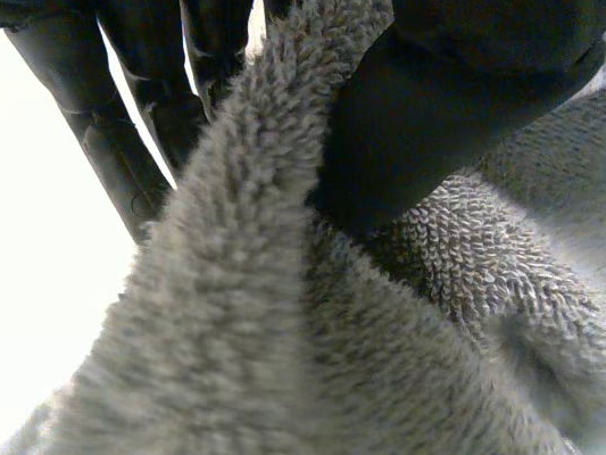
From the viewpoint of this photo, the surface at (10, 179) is 0.576 m away.
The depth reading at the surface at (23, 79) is 0.556 m.
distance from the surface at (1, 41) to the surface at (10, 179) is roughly 0.171 m
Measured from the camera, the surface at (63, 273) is 0.615 m away.
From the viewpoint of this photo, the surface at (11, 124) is 0.563 m away.
